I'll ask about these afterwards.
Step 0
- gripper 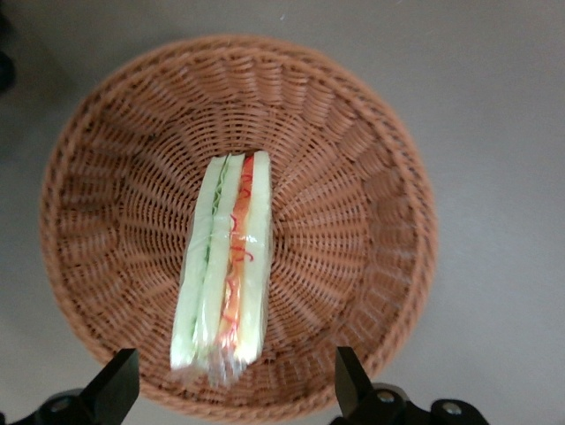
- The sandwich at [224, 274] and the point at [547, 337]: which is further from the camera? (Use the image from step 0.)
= point at [547, 337]
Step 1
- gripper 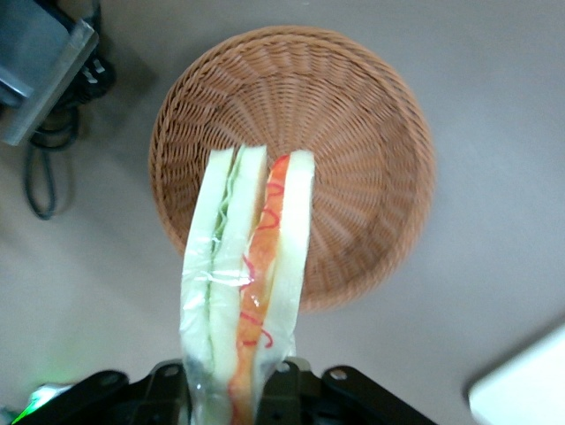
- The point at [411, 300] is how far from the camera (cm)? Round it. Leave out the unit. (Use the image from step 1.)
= 43
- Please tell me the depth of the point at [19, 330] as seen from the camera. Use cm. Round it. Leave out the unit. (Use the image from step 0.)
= 34
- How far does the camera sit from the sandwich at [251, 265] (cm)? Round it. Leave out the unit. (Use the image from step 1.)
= 12
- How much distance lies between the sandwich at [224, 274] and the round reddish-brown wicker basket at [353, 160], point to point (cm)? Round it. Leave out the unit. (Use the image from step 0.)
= 14
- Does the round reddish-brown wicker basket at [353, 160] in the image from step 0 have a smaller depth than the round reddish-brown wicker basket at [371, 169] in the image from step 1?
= Yes.
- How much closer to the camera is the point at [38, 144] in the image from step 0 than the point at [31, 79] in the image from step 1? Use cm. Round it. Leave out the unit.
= 5
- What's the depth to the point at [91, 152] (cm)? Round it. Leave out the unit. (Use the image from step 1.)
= 43
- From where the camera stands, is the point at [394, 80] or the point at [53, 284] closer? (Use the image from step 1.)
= point at [394, 80]
